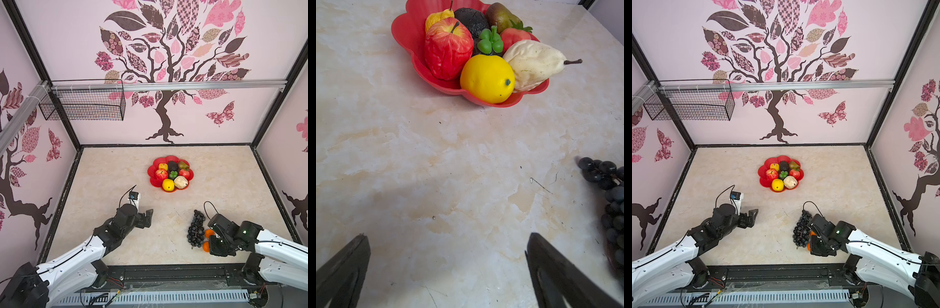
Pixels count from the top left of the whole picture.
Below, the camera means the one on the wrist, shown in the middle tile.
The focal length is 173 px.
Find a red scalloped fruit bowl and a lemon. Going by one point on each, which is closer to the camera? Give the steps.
Red scalloped fruit bowl: pixel (408, 26), depth ≈ 26.2 cm
Lemon: pixel (487, 78), depth ≈ 21.3 cm
Depths: 21.3 < 26.2
Closer: lemon
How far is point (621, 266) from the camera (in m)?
0.199
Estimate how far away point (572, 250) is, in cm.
20.8
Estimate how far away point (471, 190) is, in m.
0.213
